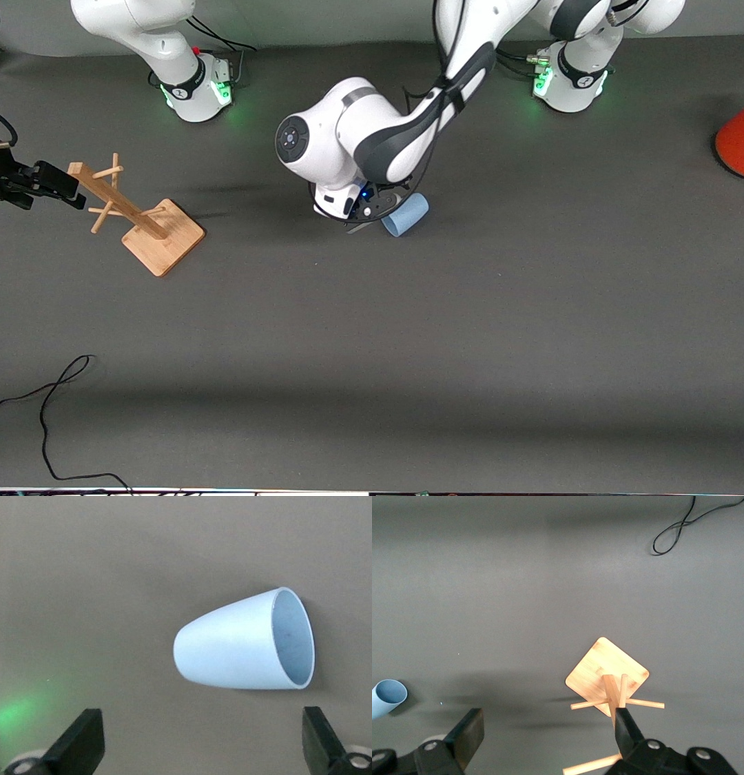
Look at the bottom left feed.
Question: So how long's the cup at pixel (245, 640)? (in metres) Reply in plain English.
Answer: It's 0.117 metres long.

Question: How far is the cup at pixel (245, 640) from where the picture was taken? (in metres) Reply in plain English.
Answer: 0.240 metres or so.

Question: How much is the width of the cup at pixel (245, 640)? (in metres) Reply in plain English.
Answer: Approximately 0.069 metres.

